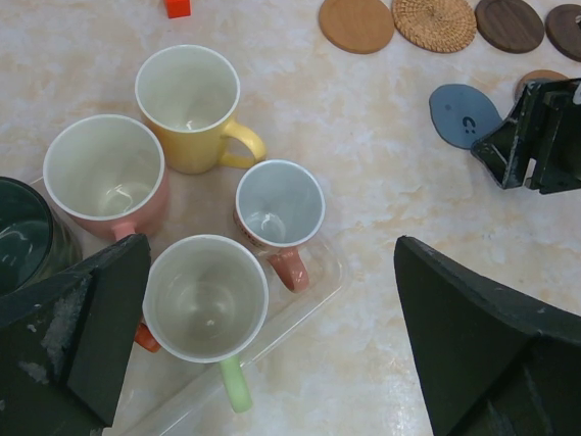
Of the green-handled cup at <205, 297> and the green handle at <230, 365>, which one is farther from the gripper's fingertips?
green-handled cup
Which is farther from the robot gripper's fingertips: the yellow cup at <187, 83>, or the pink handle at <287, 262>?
yellow cup
